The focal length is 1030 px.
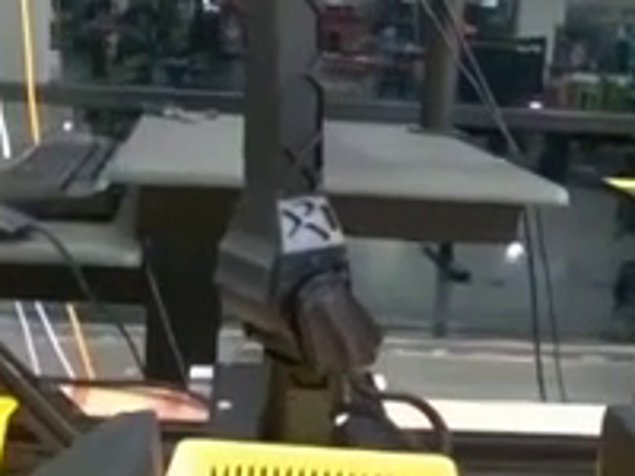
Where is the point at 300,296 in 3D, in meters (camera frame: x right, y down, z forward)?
(-0.011, 0.035, 0.611)

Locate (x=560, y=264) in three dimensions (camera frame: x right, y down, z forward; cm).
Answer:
(84.1, 9.5, 358.2)

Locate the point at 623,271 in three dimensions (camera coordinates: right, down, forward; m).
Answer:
(1.065, 0.118, 3.593)

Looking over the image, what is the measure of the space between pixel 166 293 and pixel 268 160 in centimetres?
47.8

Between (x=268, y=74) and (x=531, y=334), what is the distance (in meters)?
3.137

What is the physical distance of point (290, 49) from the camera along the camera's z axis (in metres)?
0.594

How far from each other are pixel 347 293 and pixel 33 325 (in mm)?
523

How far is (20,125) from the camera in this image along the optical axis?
11.683 ft

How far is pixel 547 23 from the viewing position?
11.661 feet

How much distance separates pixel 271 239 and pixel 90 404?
24.5cm

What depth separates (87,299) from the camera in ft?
3.422

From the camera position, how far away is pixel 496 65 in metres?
3.562

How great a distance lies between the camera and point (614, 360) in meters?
3.510

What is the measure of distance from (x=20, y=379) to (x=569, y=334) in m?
3.174

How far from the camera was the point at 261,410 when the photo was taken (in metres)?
0.657

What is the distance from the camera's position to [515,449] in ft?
2.318

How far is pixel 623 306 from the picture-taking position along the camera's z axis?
361.0 cm

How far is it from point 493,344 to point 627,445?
11.941ft
